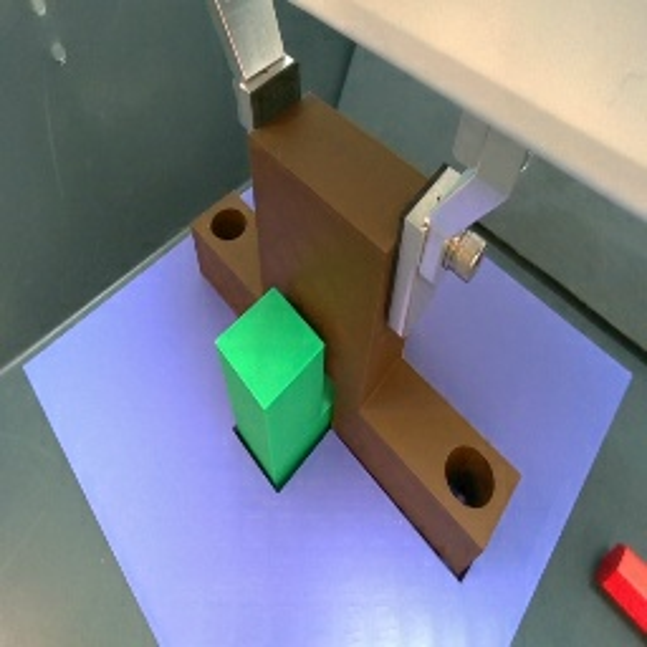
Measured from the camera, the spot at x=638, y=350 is 0.282 m away.
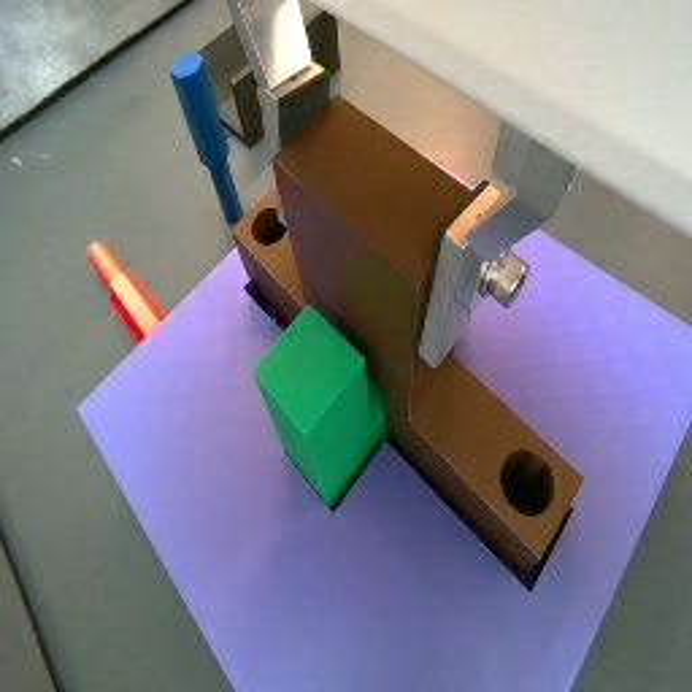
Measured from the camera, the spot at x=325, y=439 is 0.153 m away.
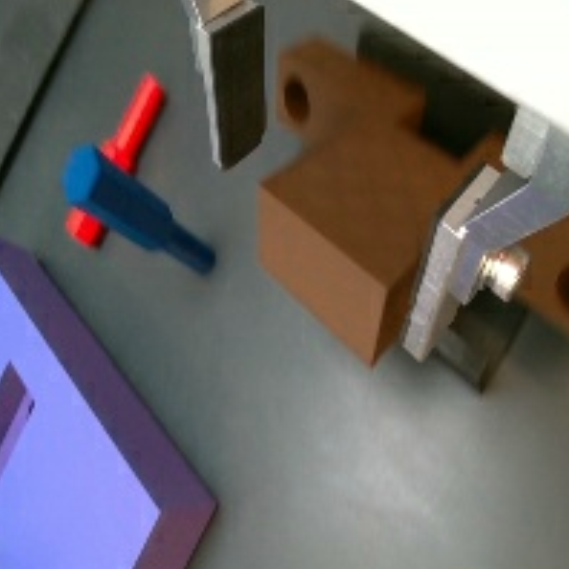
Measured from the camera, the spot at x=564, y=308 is 0.175 m away.
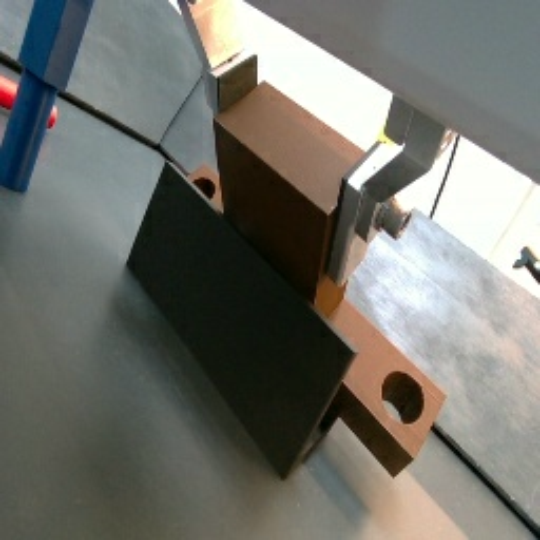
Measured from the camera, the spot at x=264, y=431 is 0.136 m away.
